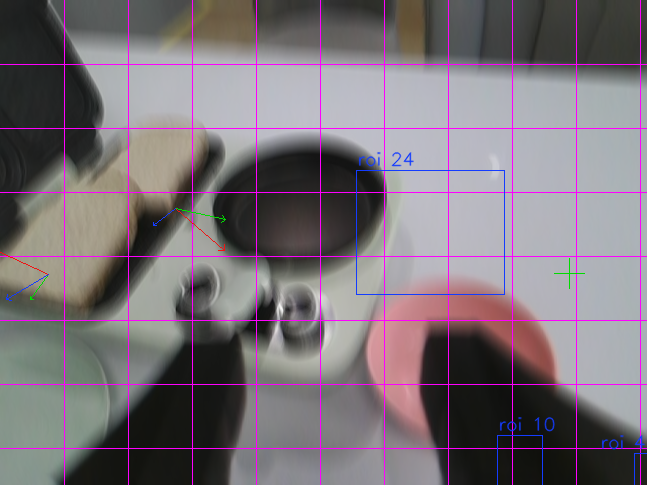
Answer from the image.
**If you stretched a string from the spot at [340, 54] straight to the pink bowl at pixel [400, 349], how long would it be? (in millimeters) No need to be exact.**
~1256 mm

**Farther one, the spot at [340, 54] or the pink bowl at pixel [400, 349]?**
the spot at [340, 54]

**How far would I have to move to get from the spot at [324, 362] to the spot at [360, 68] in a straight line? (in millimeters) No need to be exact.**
~561 mm

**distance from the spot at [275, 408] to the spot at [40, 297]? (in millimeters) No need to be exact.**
~215 mm

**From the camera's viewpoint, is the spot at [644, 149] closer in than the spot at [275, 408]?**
no

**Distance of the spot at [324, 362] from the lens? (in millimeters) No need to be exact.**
~368 mm

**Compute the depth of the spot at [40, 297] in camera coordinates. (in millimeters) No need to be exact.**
~417 mm

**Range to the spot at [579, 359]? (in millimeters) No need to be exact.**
~417 mm

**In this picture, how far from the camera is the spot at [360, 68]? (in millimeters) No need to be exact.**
~797 mm

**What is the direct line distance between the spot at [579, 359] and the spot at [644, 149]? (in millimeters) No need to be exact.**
~330 mm

